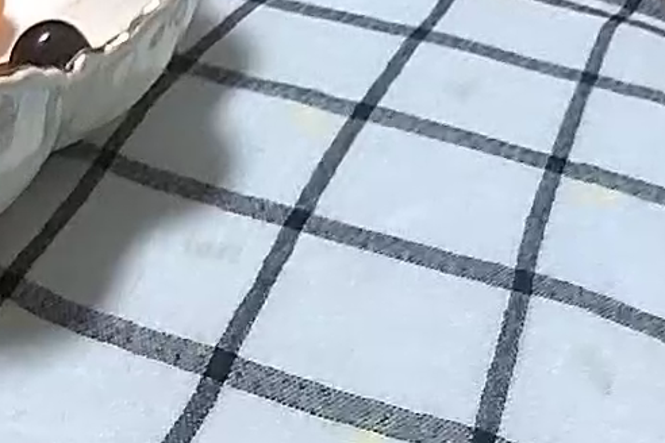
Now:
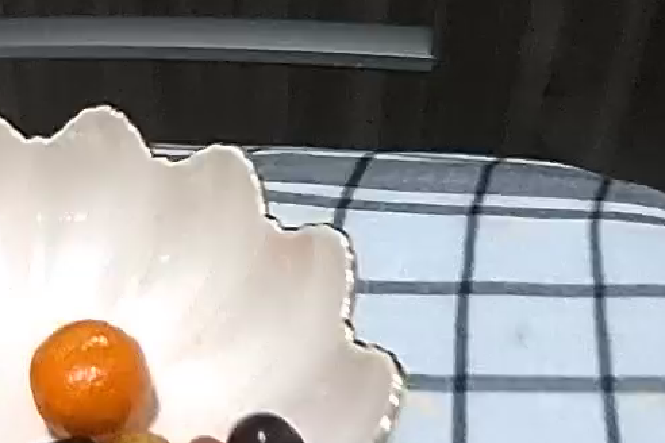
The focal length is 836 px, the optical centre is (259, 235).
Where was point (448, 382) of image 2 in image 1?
[349, 106]
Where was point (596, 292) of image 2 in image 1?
[583, 78]
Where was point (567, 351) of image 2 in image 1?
[516, 119]
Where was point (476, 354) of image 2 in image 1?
[398, 91]
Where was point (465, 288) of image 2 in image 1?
[420, 34]
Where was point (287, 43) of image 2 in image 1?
out of view
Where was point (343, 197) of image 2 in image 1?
out of view
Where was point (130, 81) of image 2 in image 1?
out of view
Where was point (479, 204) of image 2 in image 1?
out of view
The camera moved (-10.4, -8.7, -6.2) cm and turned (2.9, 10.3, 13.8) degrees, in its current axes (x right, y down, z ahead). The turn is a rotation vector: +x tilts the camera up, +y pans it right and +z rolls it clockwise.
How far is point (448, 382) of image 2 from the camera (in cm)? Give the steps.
Same point in image 1: (349, 106)
Lens distortion: small
Corrected for the turn = (349, 106) rotated by (-2.9, -10.3, -13.8) degrees = (171, 149)
Parallax in x = 171 - 448 = -277 px
Pixels from centre = 171 - 259 = -88 px
Depth = (focal length × move right - pixels from centre × move ahead) / parallax = (836 × (-10.4) - (-88) × (-6.2)) / (-277) = (-8694.4 - 545.6) / (-277) = -9240 / (-277) = 33.4 cm
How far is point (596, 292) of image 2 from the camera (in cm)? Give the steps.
Same point in image 1: (583, 78)
Lens distortion: too large to triangulate
Estimated depth ≈ 35.7 cm
